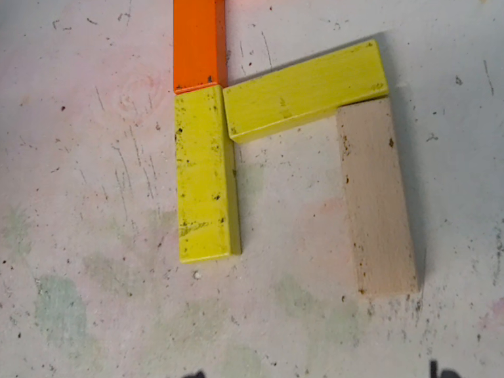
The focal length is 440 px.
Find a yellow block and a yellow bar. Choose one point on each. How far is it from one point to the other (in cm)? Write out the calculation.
Yellow block: pixel (294, 96), depth: about 24.2 cm
Yellow bar: pixel (203, 145), depth: about 24.6 cm
Offset across the image: about 5.7 cm
Depth offset = 24.6 - 24.2 = 0.4 cm
Distance = sqrt(offset across the image^2 + depth offset^2) = sqrt(5.7^2 + 0.4^2) = 5.7 cm
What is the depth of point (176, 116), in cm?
25.6
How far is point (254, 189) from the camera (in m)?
0.248
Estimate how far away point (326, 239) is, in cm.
23.1
